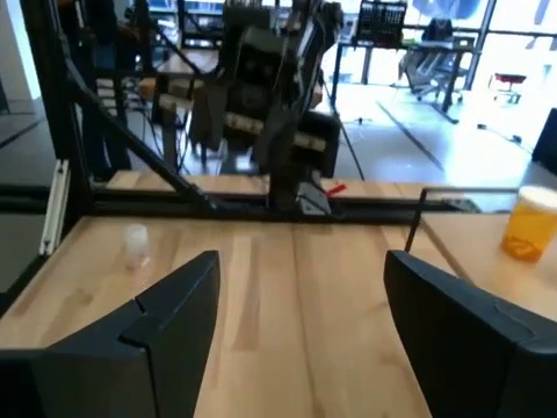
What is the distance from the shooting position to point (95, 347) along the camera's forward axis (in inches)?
2.26

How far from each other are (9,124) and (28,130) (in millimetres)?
237

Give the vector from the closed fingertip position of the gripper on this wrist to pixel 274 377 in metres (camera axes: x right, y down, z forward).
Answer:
(-0.014, 0.166, 0.302)

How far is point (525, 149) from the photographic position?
3474 mm

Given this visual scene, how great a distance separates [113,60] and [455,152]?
2837 mm

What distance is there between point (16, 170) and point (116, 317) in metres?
3.125

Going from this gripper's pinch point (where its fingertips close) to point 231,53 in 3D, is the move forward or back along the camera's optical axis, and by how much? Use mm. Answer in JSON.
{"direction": "forward", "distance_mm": 269}

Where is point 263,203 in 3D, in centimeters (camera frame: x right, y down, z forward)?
(-2.7, -1.0, 71.3)

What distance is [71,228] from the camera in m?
0.630

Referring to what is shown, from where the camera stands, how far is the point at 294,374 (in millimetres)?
417

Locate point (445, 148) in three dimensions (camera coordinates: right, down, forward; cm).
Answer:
(151.1, -55.4, 341.1)

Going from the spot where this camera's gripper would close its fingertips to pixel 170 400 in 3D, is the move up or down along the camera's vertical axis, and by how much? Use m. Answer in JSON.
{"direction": "down", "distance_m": 0.018}

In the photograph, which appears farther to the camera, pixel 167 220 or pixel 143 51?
pixel 143 51

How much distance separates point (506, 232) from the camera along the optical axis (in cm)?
38.9

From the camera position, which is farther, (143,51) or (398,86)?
(398,86)

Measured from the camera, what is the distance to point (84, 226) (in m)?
0.635

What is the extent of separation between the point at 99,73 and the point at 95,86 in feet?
0.197

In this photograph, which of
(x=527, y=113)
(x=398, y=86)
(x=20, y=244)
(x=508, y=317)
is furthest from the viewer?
(x=398, y=86)

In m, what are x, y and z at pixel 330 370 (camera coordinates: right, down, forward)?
(0.058, 0.181, 0.423)

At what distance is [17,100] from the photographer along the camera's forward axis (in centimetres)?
353.2

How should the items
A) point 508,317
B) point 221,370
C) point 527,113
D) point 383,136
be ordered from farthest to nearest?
point 527,113, point 383,136, point 221,370, point 508,317

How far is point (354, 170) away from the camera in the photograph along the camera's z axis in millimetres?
2864

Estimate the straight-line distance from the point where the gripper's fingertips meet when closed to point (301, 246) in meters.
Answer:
0.517

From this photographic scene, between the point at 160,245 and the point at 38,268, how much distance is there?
172 millimetres

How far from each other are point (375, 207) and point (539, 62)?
4915mm

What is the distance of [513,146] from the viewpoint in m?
3.533

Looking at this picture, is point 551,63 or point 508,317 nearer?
point 508,317
